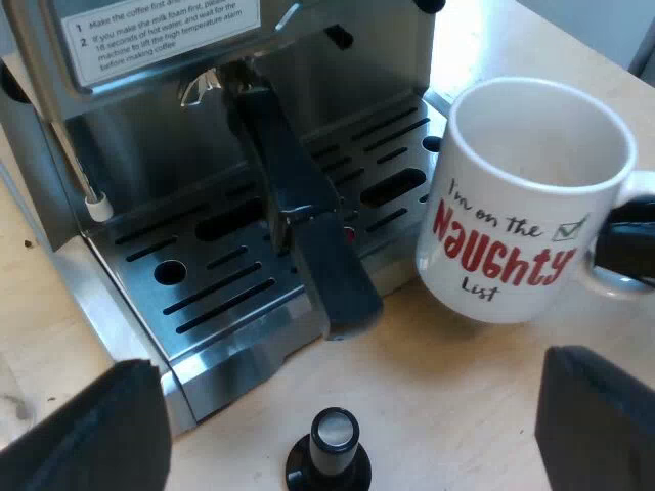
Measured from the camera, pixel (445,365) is 16 in away.
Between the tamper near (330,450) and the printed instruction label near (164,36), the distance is 8 in.
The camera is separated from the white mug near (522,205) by 11 in.
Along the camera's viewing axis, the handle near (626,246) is 12 in out.
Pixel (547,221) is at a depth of 11 in.
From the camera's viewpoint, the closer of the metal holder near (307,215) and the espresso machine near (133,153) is the metal holder.
